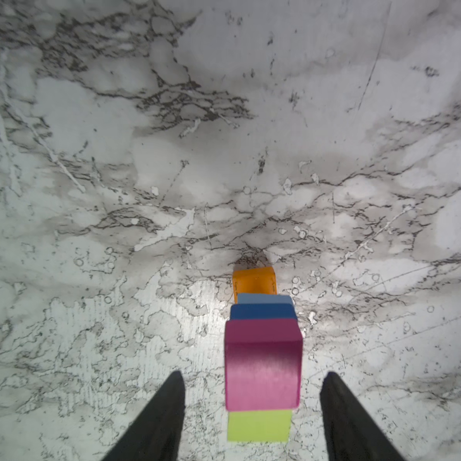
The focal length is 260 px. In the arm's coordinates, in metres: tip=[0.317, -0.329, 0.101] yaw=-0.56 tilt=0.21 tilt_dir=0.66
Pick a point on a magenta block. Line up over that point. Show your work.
Magenta block: pixel (262, 343)
Where the gripper would land: (248, 377)
Gap right in the image ≈ 0.005 m
Gap up in the image ≈ 0.014 m
Image right, in the arm's axes = (cos(yaw), sin(yaw)) = (cos(-0.56), sin(-0.56)) = (0.847, -0.531)
Image up, in the arm's axes = (-sin(yaw), cos(yaw)) = (0.531, 0.847)
Move = gap right * image right + gap up * image up = 0.005 * (0.847, -0.531) + 0.014 * (0.531, 0.847) = (0.012, 0.009) m
Goal = tip + move = (0.317, -0.329) + (0.012, 0.009) = (0.329, -0.320) m
Distance to move = sqrt(0.012^2 + 0.009^2) = 0.015 m
Lined up already (within 0.02 m)? 0.015 < 0.02, so yes
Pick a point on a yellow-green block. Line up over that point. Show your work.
Yellow-green block: pixel (265, 425)
Where the gripper would land: (248, 377)
Gap right in the image ≈ 0.009 m
Gap up in the image ≈ -0.039 m
Image right, in the arm's axes = (cos(yaw), sin(yaw)) = (cos(-0.56), sin(-0.56)) = (0.847, -0.531)
Image up, in the arm's axes = (-sin(yaw), cos(yaw)) = (0.531, 0.847)
Move = gap right * image right + gap up * image up = 0.009 * (0.847, -0.531) + (-0.039) * (0.531, 0.847) = (-0.013, -0.038) m
Goal = tip + move = (0.317, -0.329) + (-0.013, -0.038) = (0.304, -0.367) m
Distance to move = sqrt((-0.013)^2 + (-0.038)^2) = 0.040 m
Lined up already (within 0.02 m)? 0.040 >= 0.02, so no
